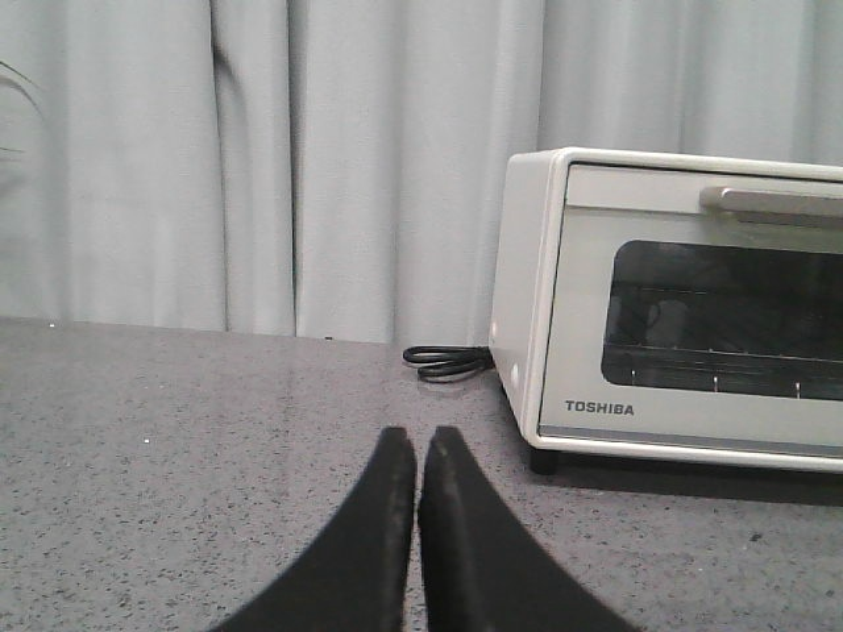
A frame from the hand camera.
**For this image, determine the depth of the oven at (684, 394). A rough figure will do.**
The depth is 39 cm.

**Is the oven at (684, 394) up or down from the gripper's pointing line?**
You'd move down.

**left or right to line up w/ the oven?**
That's right.

